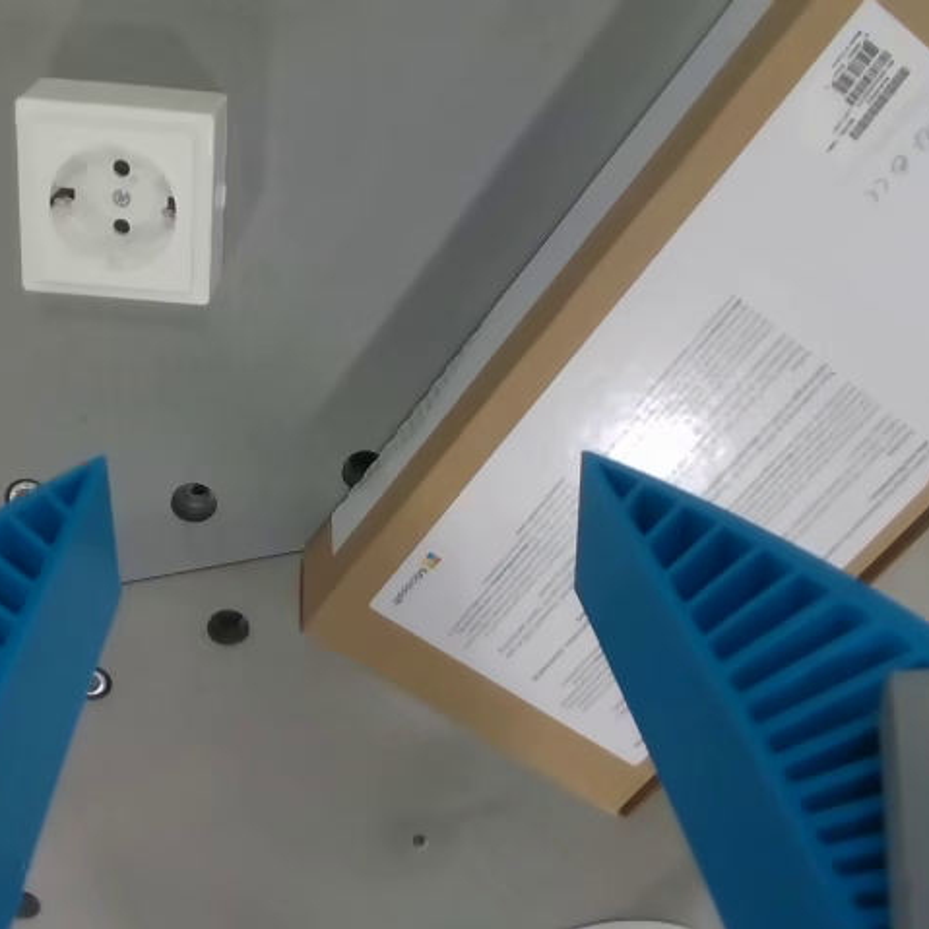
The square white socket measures 64 millimetres across.
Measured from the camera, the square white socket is 385 millimetres away.
